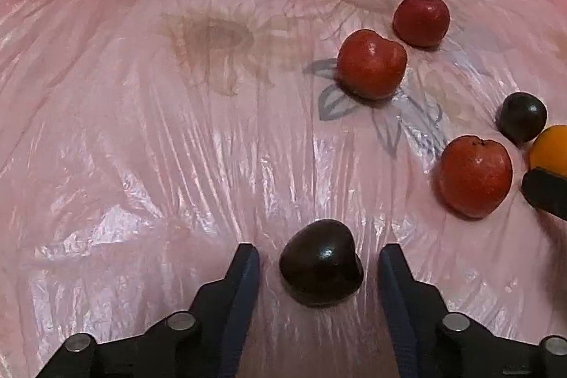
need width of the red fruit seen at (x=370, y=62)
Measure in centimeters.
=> ~3.1 cm
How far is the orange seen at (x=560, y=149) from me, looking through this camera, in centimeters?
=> ~14.9 cm
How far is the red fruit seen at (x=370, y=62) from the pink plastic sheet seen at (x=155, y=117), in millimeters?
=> ~95 mm
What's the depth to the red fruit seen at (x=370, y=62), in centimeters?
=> ~15.2 cm
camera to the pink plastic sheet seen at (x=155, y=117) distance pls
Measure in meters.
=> ~0.134 m
